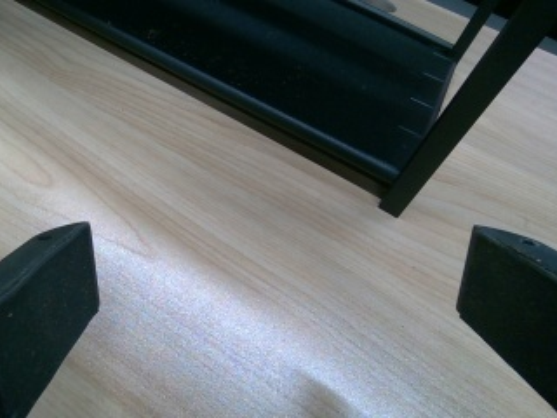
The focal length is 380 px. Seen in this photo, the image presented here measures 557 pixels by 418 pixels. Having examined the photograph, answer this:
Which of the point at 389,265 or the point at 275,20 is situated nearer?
the point at 389,265

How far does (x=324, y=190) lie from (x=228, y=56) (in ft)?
0.357

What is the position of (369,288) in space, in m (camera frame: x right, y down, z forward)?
(0.037, 0.032, 0.157)

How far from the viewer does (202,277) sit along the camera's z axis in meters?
0.138

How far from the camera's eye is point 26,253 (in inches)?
2.67

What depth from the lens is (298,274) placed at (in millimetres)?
152

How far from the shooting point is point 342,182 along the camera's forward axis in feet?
0.648

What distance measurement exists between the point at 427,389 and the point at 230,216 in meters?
0.096

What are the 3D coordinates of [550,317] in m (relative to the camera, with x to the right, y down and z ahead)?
(0.048, 0.019, 0.072)

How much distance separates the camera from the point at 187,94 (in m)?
0.210

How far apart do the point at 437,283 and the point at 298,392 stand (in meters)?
0.083

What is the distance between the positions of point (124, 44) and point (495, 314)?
0.745 feet

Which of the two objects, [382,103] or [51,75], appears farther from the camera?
[382,103]

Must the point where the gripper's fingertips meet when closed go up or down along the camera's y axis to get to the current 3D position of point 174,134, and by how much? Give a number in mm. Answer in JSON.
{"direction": "up", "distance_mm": 44}

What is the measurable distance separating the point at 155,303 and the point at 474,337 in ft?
0.404

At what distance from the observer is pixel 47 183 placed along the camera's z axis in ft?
0.479

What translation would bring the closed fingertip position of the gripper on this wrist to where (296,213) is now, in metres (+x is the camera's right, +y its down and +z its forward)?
(0.010, -0.004, 0.061)

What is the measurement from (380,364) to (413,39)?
0.984 ft

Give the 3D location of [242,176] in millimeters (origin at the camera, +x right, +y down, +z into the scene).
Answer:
(-17, -15, 180)

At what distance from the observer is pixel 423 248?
0.182 meters

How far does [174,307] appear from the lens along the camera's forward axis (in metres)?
0.128

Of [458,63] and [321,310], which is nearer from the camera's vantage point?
[321,310]

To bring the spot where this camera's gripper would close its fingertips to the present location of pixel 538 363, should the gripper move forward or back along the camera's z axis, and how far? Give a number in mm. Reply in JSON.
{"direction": "back", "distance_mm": 37}

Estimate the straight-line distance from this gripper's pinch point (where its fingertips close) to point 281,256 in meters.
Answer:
0.044

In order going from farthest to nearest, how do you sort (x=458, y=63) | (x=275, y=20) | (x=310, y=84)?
(x=458, y=63)
(x=275, y=20)
(x=310, y=84)

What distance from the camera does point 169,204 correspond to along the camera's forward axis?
157 mm

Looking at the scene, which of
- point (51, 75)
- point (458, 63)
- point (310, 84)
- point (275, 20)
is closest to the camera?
point (51, 75)
